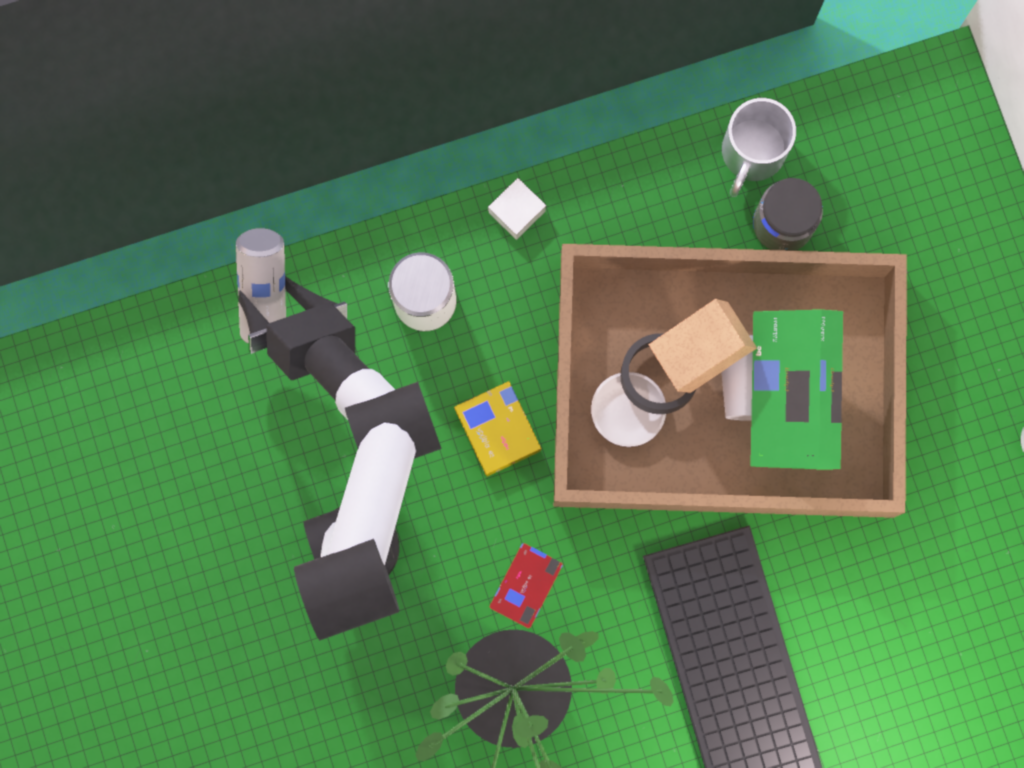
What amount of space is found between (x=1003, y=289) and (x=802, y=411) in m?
0.33

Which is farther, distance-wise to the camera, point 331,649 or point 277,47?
point 277,47

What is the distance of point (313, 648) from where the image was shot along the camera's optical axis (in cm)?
241.9

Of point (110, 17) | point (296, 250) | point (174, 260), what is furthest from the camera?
point (174, 260)

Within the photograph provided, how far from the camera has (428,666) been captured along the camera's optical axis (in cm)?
241.6

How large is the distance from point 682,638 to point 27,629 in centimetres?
76.5

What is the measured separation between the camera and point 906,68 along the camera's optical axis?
2.52 meters

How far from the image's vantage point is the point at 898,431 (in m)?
2.38

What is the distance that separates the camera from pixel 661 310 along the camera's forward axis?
8.107ft

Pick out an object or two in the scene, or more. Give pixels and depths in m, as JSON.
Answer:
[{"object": "keyboard", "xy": [731, 654], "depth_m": 2.402}, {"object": "bowl", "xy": [624, 414], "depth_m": 2.449}]

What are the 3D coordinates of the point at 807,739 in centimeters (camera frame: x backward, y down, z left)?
(-238.8, 41.0, -34.1)

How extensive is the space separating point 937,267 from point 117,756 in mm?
1126

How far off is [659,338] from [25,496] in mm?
770

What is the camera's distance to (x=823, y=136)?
250.3 cm

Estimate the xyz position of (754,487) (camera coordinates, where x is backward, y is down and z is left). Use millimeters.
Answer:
(-2440, 122, -286)

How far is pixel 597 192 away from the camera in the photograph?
2.50 meters

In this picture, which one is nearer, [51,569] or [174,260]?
[51,569]

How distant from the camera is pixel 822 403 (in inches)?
91.09
